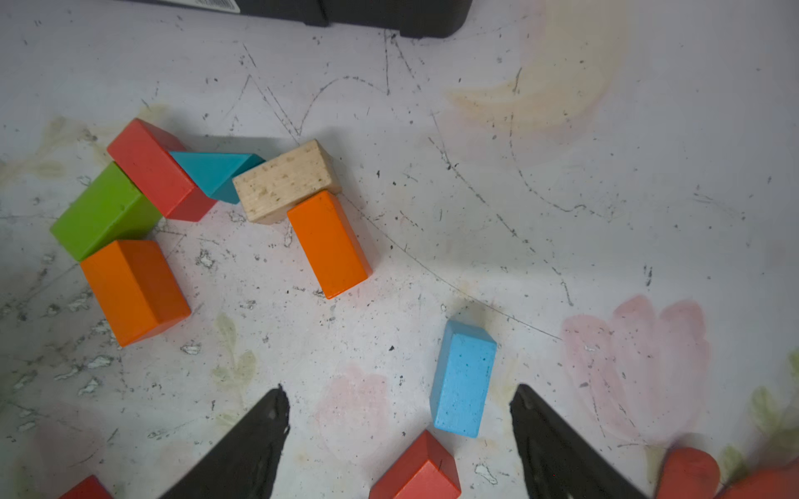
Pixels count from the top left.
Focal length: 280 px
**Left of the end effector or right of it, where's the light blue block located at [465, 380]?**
right

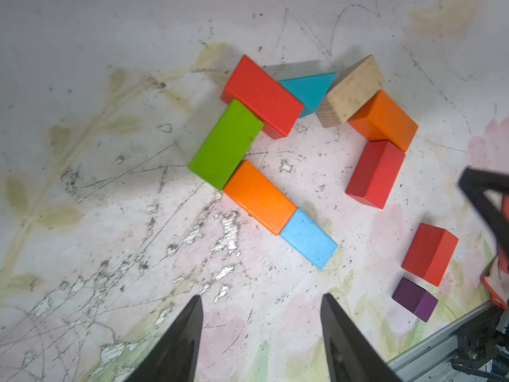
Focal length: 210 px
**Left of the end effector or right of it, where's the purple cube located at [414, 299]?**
right

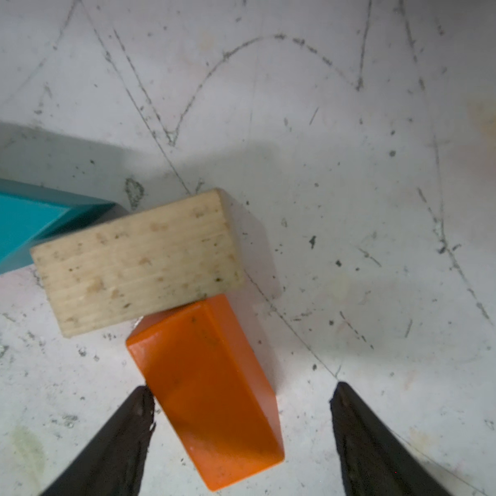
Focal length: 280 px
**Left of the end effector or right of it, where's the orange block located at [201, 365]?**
left

